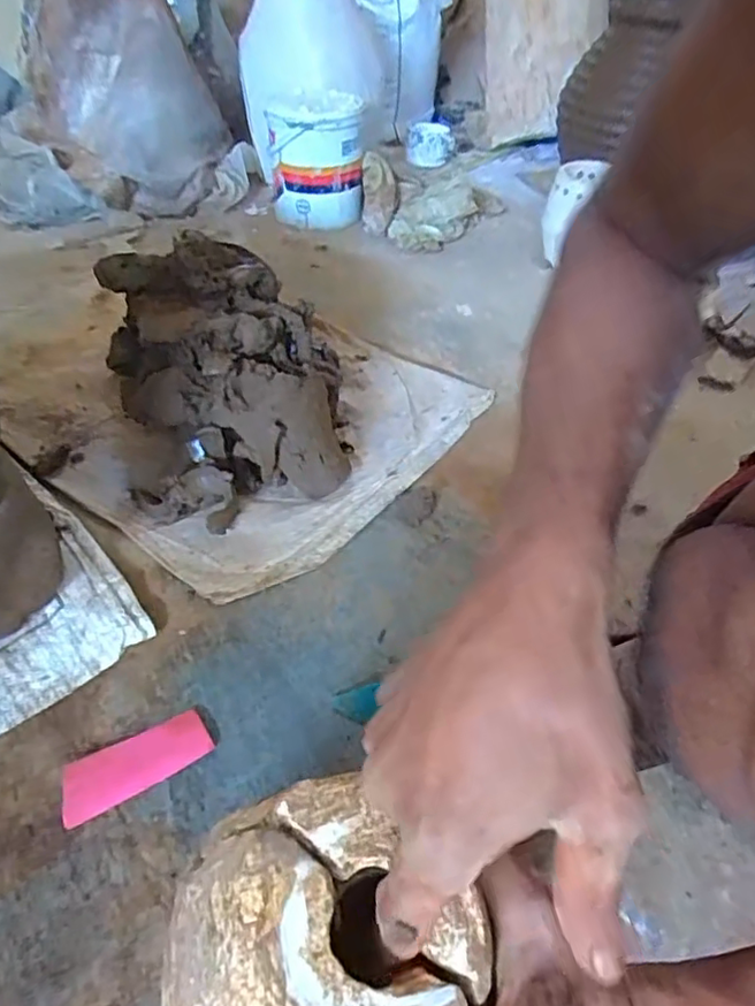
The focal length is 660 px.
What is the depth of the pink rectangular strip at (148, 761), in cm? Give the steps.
Edges: (61, 802), (210, 728)
Physical size ≈ 12.7 cm
Size in the image = √((210 - 61)² + (802 - 728)²) = 166 px
Depth = focal length × physical size / size in the image = 660 × 12.7 / 166 = 50.5 cm
